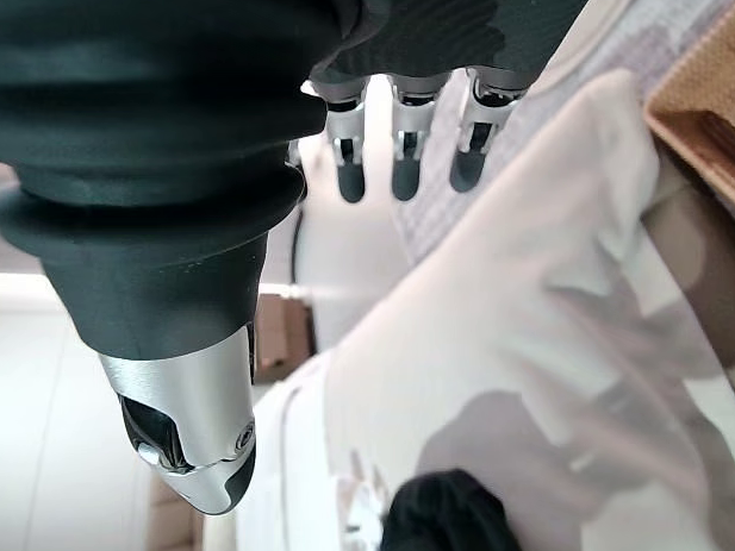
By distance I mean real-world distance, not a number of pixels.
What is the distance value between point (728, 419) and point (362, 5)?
0.482 metres

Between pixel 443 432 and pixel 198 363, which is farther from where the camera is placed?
pixel 443 432

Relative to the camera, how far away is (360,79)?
12.3cm

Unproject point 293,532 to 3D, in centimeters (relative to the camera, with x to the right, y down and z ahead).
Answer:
(-15.5, 54.2, 76.2)

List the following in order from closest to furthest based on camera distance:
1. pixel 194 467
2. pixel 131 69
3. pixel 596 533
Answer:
pixel 131 69, pixel 194 467, pixel 596 533

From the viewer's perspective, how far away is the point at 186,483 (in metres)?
0.069

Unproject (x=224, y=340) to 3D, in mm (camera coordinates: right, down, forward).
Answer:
(-24, 11, 61)

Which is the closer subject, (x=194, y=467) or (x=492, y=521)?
(x=194, y=467)

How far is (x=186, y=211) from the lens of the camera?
1.91 inches

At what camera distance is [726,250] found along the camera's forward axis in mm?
398

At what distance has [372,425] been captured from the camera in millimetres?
529

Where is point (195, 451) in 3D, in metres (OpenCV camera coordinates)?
(-0.031, 0.032, 0.065)

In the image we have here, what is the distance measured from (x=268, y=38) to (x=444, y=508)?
0.412 meters

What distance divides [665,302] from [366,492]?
1.416 ft

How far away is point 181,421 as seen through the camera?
2.41 inches

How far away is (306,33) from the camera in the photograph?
0.055 metres

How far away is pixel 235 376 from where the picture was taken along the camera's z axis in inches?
2.59

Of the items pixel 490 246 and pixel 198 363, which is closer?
pixel 198 363

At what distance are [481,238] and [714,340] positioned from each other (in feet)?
0.808

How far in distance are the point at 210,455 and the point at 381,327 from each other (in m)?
0.490

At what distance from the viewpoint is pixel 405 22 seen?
85 millimetres

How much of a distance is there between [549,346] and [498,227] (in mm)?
153

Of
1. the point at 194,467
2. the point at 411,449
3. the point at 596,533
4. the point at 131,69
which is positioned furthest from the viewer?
the point at 411,449
